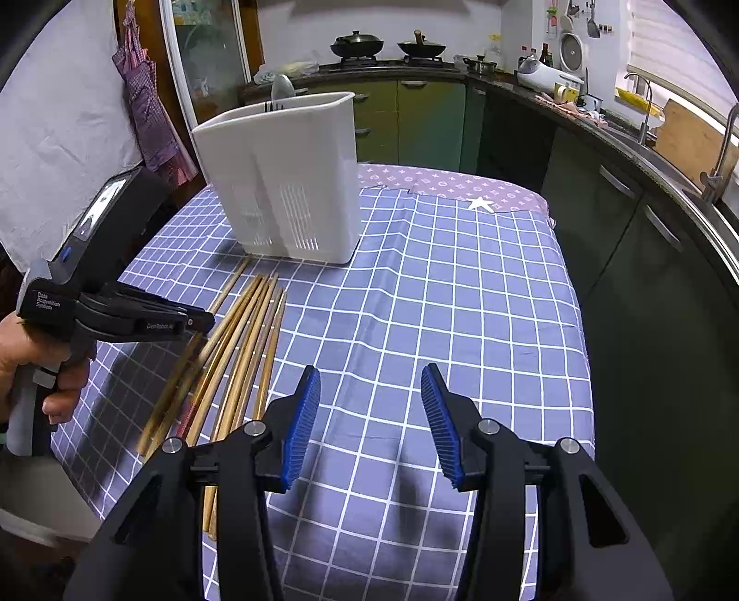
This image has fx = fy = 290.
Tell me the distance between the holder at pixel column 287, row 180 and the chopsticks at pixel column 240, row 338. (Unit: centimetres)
Approx. 14.2 cm.
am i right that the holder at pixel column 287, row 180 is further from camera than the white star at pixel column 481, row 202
No.
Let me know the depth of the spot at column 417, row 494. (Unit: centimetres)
Approx. 15.0 cm.
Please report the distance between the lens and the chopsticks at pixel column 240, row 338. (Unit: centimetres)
Approx. 23.6 cm.
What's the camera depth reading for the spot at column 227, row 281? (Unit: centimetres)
Approx. 28.1 cm.
